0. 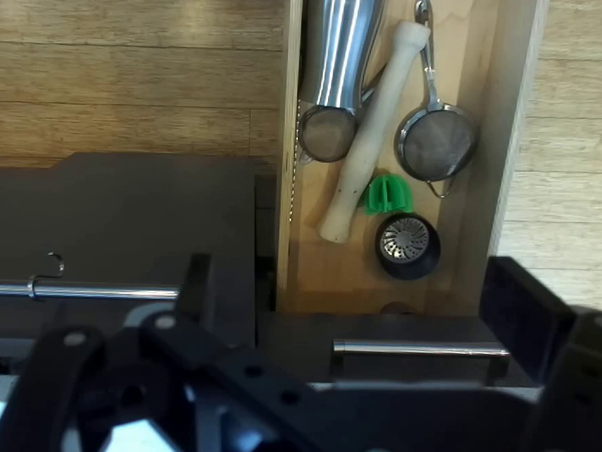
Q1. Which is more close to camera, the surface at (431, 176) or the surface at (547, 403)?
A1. surface at (547, 403)

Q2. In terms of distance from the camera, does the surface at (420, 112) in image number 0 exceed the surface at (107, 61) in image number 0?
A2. no

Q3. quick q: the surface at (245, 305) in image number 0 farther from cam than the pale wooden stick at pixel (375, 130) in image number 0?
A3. no

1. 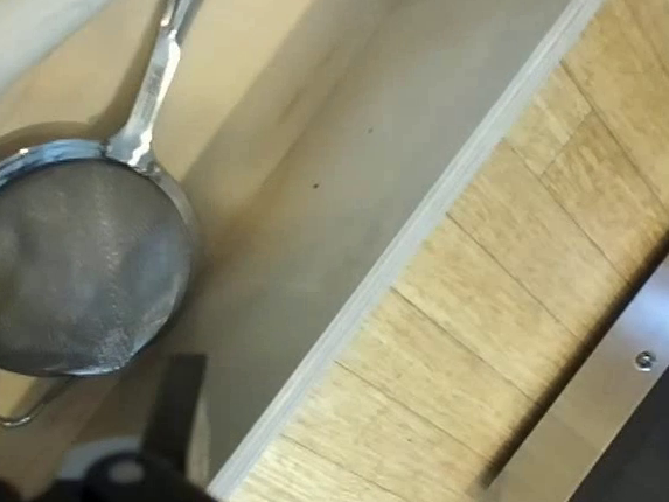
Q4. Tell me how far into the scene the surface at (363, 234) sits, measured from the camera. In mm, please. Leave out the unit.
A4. 307

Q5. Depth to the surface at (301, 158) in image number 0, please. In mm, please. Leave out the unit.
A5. 646

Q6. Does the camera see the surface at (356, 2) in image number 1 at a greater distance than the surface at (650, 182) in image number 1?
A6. no

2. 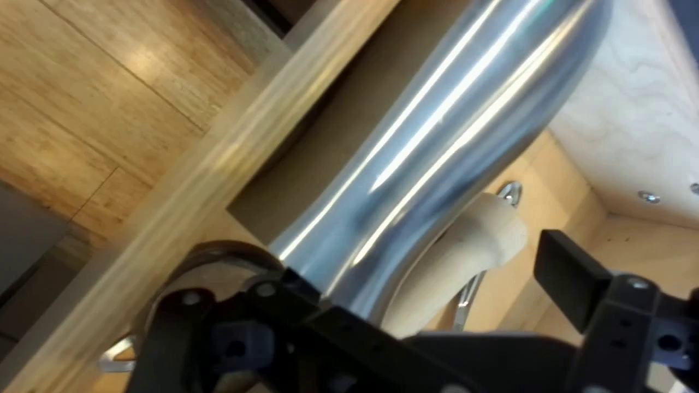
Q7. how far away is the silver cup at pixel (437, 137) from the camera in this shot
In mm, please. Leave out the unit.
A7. 145

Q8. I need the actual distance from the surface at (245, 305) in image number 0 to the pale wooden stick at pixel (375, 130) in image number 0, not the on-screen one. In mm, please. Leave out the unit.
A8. 265

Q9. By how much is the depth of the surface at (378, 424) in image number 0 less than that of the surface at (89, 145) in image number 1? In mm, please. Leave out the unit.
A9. 218

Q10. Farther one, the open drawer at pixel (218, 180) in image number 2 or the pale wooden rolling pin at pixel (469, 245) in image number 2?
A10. pale wooden rolling pin

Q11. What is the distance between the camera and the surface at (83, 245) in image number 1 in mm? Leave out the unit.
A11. 298

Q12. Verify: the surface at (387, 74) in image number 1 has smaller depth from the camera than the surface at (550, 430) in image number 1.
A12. yes

